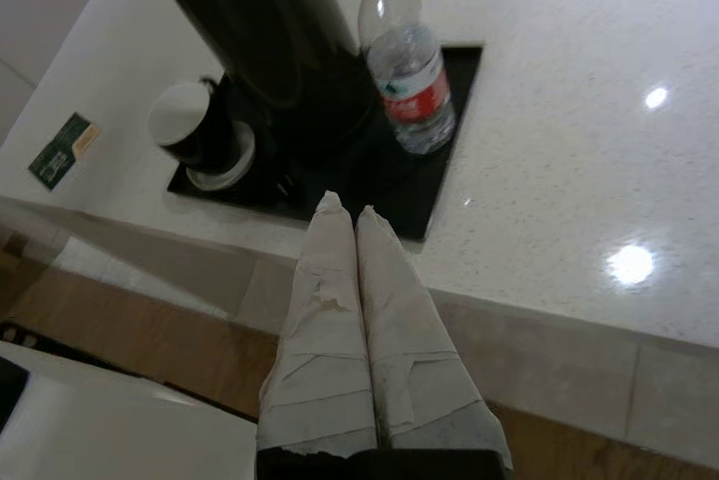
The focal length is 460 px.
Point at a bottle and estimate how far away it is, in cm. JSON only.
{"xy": [401, 50], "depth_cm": 37.7}
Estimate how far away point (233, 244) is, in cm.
55.3
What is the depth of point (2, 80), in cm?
168.7
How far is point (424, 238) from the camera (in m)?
0.456
